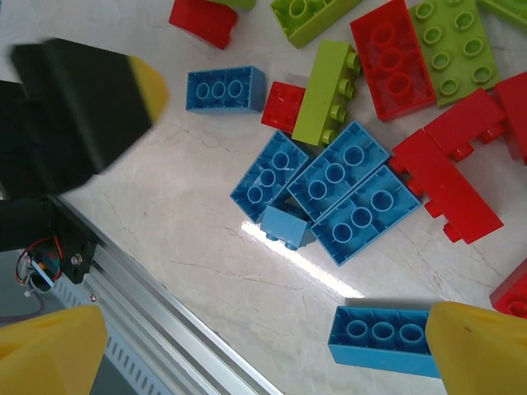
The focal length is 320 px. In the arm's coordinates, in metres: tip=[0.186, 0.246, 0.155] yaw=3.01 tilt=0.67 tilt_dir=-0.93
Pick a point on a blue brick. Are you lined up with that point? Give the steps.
Blue brick: at (354, 155)
Where the gripper would land, going straight down: (361, 252)
Error right in the picture ≈ -0.003 m
Error up in the picture ≈ 0.061 m
Picture right, in the arm's axes = (cos(yaw), sin(yaw)) = (cos(3.01), sin(3.01)) = (-0.991, 0.131)
Picture up, in the arm's axes = (-sin(yaw), cos(yaw)) = (-0.131, -0.991)
Move = error right × picture right + error up × picture up = -0.003 × (-0.991, 0.131) + 0.061 × (-0.131, -0.991) = (-0.005, -0.061) m
Goal = tip + move = (0.186, 0.246) + (-0.005, -0.061) = (0.181, 0.185) m
Distance to move = √((-0.005)² + (-0.061)²) = 0.061 m
Lined up (within 0.02 m)? 0.061 ≥ 0.02, so no
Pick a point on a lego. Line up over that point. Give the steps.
Lego: at (401, 90)
Where the gripper would land, going straight down: (361, 252)
Error right in the picture ≈ 0.025 m
Error up in the picture ≈ 0.099 m
Picture right, in the arm's axes = (cos(yaw), sin(yaw)) = (cos(3.01), sin(3.01)) = (-0.991, 0.131)
Picture up, in the arm's axes = (-sin(yaw), cos(yaw)) = (-0.131, -0.991)
Move = error right × picture right + error up × picture up = 0.025 × (-0.991, 0.131) + 0.099 × (-0.131, -0.991) = (-0.038, -0.095) m
Goal = tip + move = (0.186, 0.246) + (-0.038, -0.095) = (0.148, 0.151) m
Distance to move = √((-0.038)² + (-0.095)²) = 0.102 m
Lined up before the move (within 0.02 m)? 0.102 ≥ 0.02, so no
